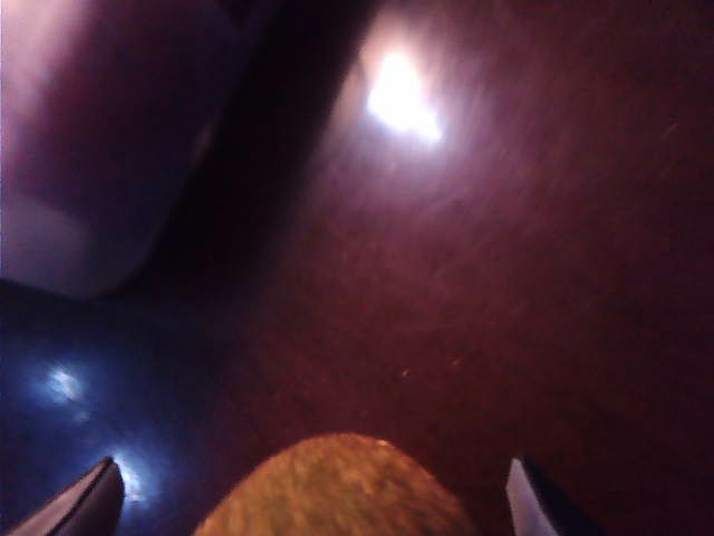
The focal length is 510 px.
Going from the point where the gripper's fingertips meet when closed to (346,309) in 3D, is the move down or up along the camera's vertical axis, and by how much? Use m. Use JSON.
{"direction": "up", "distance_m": 0.024}

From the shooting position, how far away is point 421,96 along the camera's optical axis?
0.166m

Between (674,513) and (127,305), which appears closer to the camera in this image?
(674,513)

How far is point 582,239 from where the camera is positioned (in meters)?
0.135

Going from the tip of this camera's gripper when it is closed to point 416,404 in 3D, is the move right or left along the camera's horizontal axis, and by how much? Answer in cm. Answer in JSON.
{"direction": "right", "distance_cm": 2.3}

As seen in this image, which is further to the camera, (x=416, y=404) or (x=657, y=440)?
(x=416, y=404)

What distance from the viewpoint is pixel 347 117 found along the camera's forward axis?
0.174m

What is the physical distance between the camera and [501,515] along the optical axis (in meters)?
0.122

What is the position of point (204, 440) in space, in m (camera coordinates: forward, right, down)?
(0.157, -0.049, 0.054)

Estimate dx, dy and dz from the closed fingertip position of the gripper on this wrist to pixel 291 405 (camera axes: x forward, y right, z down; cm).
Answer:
(5.4, -1.2, 0.4)

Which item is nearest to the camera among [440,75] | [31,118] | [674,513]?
[674,513]

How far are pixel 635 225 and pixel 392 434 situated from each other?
84 mm

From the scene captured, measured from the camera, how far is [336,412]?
14.4cm

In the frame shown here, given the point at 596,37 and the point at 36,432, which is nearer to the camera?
the point at 596,37

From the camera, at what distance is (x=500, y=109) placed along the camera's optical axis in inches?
6.09

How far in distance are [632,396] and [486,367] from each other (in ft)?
0.111

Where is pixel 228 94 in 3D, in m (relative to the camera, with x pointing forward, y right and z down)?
(0.186, -0.049, -0.063)

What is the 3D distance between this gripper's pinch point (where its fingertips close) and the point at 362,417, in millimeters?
47

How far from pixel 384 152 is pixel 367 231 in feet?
0.090

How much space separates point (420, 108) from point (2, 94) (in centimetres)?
11.6

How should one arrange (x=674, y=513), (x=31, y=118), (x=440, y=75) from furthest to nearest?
(x=440, y=75) → (x=31, y=118) → (x=674, y=513)

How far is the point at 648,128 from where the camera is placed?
138 mm

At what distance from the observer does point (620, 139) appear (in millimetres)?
139

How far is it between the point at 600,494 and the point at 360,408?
0.203 feet

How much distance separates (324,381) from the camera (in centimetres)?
14.9

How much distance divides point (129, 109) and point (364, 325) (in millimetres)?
97

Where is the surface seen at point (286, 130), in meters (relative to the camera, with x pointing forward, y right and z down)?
(0.182, -0.028, -0.049)
